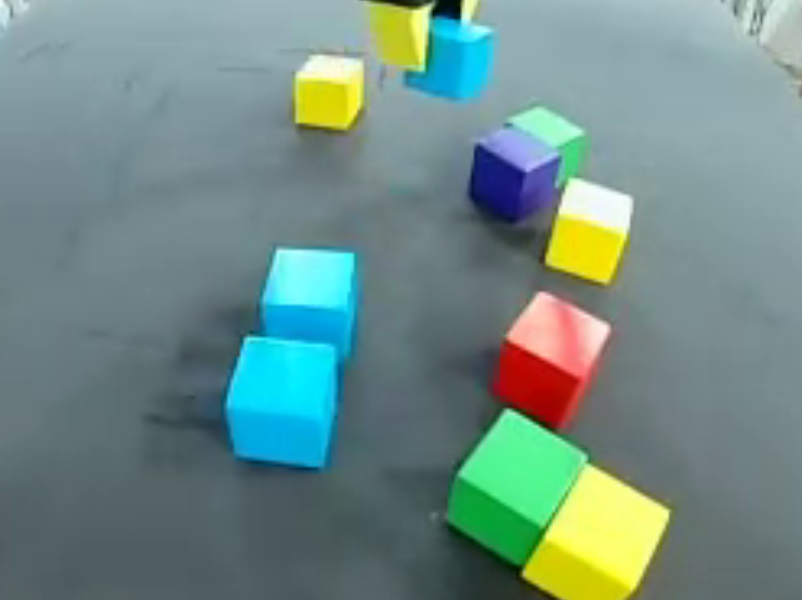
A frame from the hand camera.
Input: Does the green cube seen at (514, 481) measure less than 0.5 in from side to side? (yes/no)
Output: no
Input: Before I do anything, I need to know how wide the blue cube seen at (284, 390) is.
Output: roughly 1.3 in
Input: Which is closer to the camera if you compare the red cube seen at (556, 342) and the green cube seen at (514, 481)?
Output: the green cube
